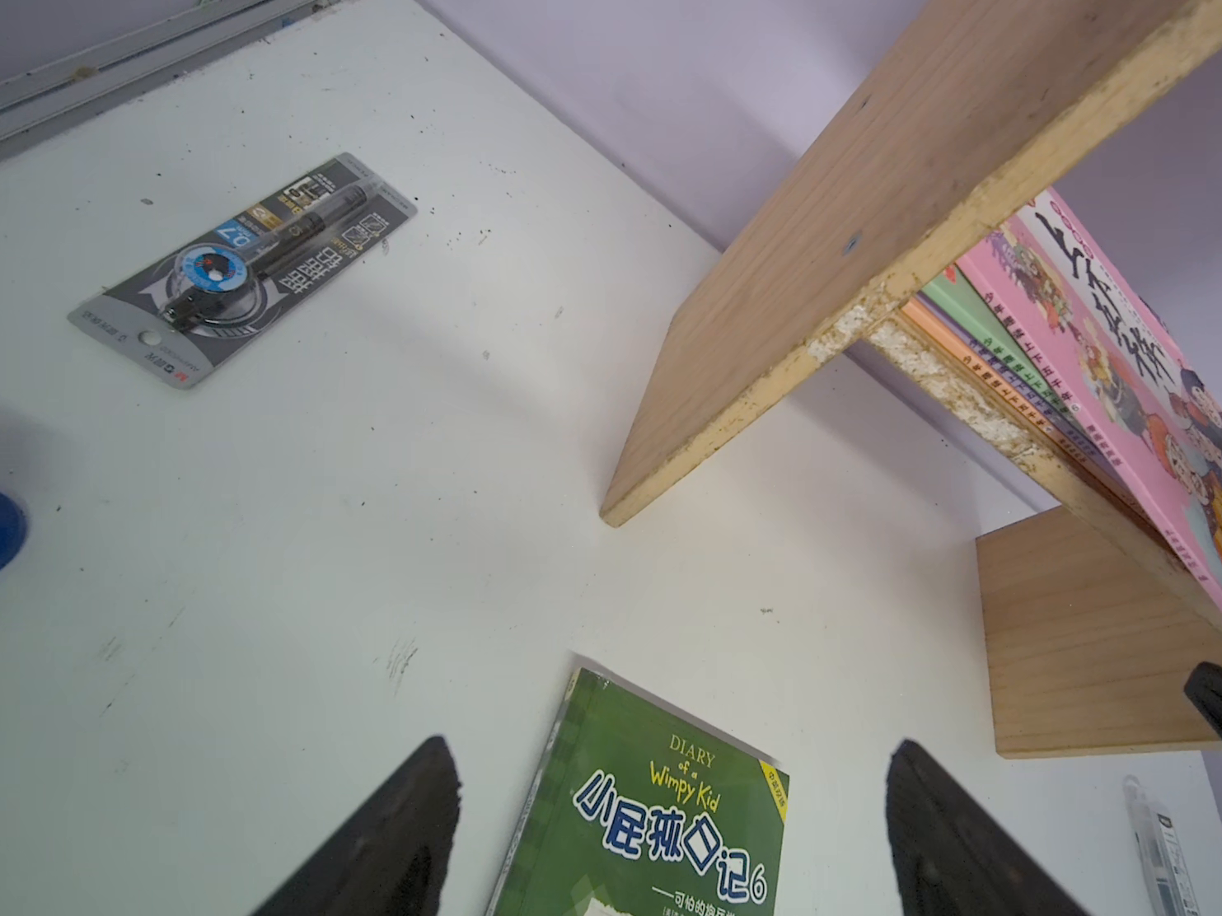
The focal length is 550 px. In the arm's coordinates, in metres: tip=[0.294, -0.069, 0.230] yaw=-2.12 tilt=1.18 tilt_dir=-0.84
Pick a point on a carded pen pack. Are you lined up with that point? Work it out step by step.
Carded pen pack: at (243, 271)
Spot straight below the gripper: (393, 827)
Gap right in the image ≈ -0.143 m
Gap up in the image ≈ 0.229 m
Image right, in the arm's axes = (cos(yaw), sin(yaw)) = (cos(-2.12), sin(-2.12)) = (-0.522, -0.853)
Image up, in the arm's axes = (-sin(yaw), cos(yaw)) = (0.853, -0.522)
Move = gap right · image right + gap up · image up = -0.143 · (-0.522, -0.853) + 0.229 · (0.853, -0.522) = (0.270, 0.002) m
New position = tip + move = (0.294, -0.069) + (0.270, 0.002) = (0.564, -0.067) m
Distance to move = √(0.270² + 0.002²) = 0.270 m
Lined up (within 0.02 m)? 0.270 ≥ 0.02, so no
